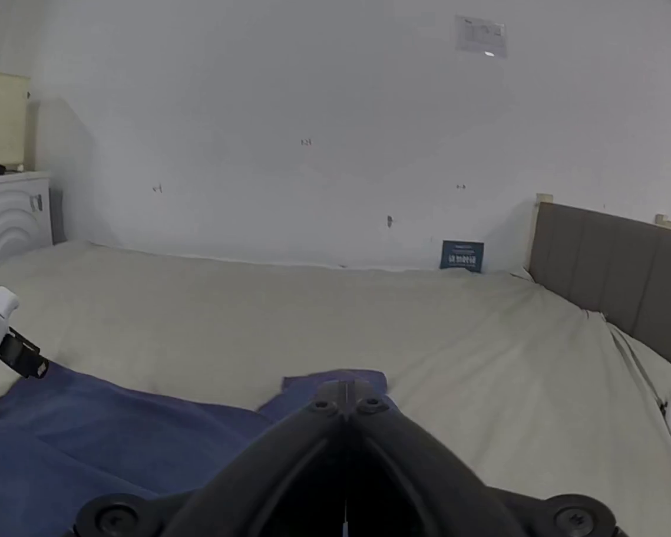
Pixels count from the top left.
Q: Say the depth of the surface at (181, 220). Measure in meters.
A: It's roughly 1.332 meters from the lens.
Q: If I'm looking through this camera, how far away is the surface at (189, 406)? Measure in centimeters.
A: Around 44.6 centimeters.
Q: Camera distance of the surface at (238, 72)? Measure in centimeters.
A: The camera is 114.3 centimeters from the surface at (238, 72).
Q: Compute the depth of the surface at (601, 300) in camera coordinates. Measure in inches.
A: Around 28.8 inches.
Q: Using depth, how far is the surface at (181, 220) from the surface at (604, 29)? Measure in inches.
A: That's roughly 84.3 inches.
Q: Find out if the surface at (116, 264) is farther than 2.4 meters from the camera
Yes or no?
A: no
